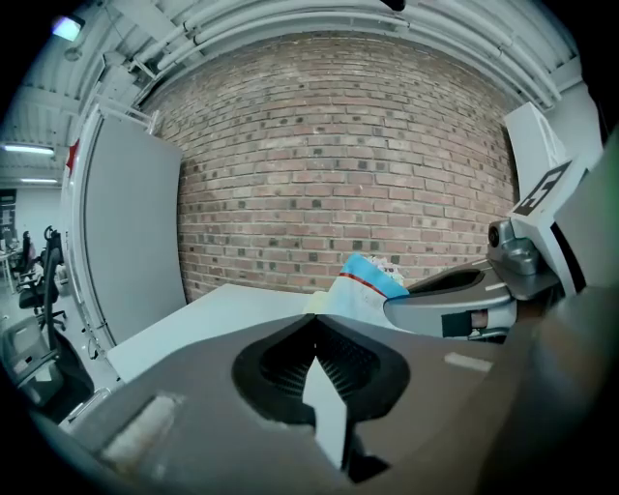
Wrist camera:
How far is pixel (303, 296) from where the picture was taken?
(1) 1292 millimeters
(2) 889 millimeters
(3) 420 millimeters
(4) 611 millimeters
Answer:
4
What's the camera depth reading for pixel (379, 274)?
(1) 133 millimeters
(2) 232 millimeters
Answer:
1
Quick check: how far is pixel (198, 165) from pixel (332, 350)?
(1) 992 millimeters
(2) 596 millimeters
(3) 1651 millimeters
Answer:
1
